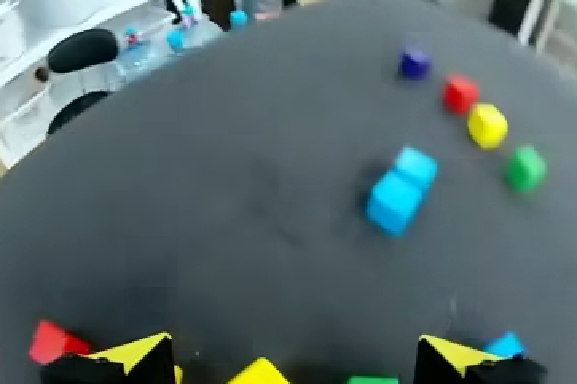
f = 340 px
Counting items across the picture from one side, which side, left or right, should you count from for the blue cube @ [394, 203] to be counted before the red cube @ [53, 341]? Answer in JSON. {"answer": "right"}
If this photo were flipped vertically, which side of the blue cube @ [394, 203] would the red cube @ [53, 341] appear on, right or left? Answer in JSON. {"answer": "left"}
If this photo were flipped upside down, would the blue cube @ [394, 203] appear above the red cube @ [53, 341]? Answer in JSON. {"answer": "no"}
